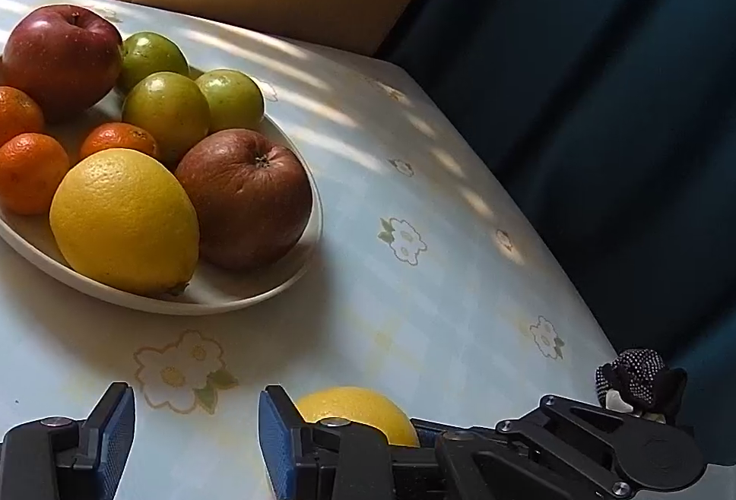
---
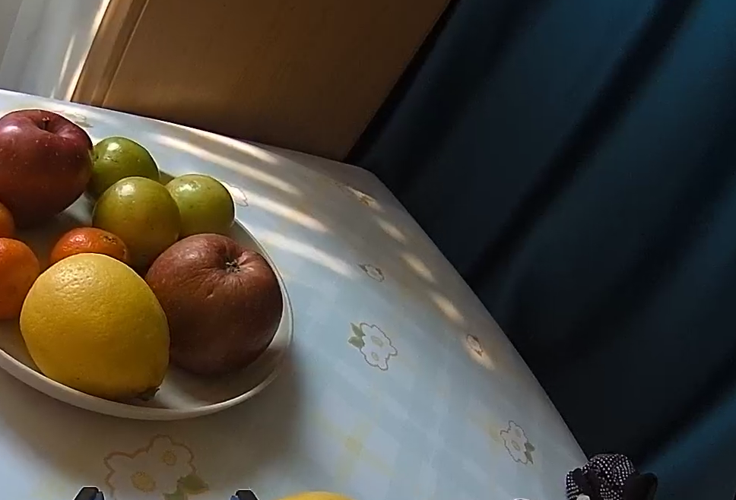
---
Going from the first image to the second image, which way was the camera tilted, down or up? Up.
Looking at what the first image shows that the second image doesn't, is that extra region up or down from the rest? Down.
